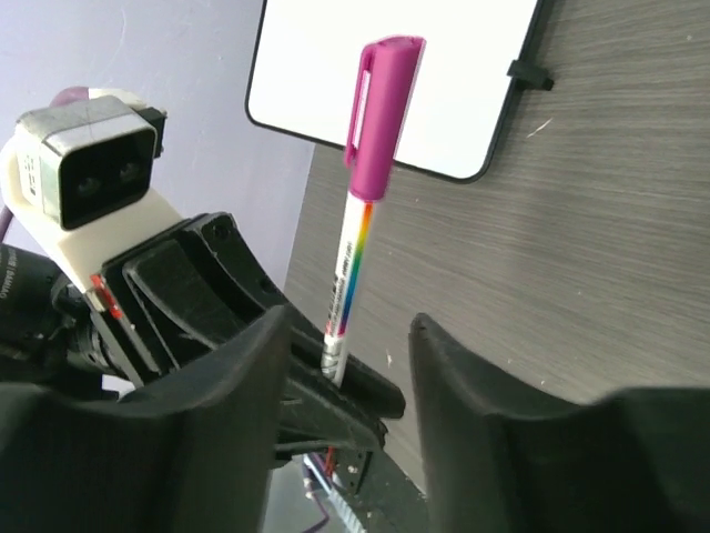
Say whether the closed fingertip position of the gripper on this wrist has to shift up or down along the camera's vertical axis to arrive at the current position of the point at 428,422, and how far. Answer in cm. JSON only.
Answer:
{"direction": "down", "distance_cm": 2.1}

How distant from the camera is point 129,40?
608mm

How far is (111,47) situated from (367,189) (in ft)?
2.163

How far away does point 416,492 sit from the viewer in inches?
17.85

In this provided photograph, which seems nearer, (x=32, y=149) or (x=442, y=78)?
(x=32, y=149)

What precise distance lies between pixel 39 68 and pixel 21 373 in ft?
1.787

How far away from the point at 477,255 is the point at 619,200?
0.133 m

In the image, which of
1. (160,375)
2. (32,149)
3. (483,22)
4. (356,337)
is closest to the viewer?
(32,149)

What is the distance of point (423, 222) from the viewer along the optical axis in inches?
19.07

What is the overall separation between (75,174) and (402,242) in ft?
1.277

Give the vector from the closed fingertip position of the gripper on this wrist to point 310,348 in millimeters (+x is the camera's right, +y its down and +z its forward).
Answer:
(-17, 17, 39)

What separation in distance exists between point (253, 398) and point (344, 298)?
0.176 feet

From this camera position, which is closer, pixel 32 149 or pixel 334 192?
pixel 32 149

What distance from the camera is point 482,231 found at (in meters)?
0.414

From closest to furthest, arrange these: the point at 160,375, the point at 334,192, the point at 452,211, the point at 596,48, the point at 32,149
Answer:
the point at 32,149, the point at 160,375, the point at 596,48, the point at 452,211, the point at 334,192

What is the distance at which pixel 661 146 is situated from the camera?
29.0cm

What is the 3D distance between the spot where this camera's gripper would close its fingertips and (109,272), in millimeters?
96

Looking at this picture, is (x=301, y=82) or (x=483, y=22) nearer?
(x=483, y=22)

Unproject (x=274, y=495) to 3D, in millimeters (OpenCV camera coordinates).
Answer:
(-138, 385, 724)

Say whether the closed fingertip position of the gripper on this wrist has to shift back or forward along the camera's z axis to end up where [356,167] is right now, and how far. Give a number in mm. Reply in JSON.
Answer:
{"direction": "back", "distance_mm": 33}

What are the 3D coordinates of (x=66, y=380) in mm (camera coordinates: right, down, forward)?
(-153, 60, 227)

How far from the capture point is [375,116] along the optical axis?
0.105 m

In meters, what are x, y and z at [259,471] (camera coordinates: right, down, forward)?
(-0.023, 0.049, 0.103)

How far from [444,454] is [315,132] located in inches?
16.52

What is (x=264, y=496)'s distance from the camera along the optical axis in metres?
0.110

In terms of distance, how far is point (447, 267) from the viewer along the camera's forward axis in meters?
0.447

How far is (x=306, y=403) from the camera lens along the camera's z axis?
0.565 feet
